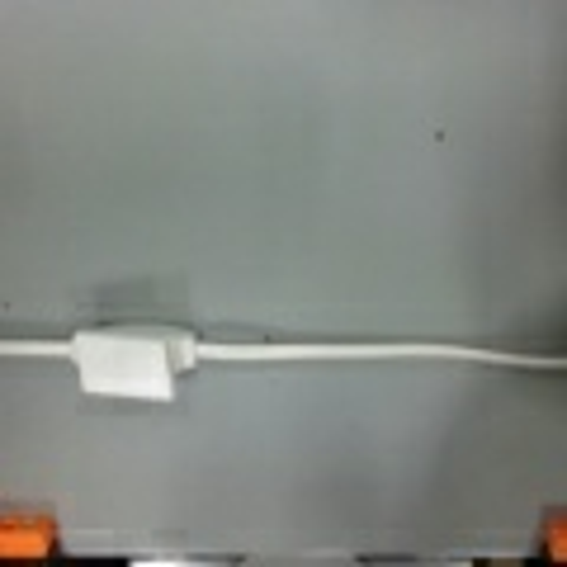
Q1. So how far away from us is point x=295, y=318 in this picture (cm)?
A1. about 33.9 centimeters

Q2. Checking: how far is point x=498, y=465 from my camera right now (cm)?
A2. about 37.3 centimeters

Q3. Tell me the distance from the viewpoint to point x=427, y=333. In cm, please.
A3. about 34.1 centimeters

Q4. Can you measure point x=380, y=285 to point x=238, y=441 (cm)?
A4. about 11.2 centimeters

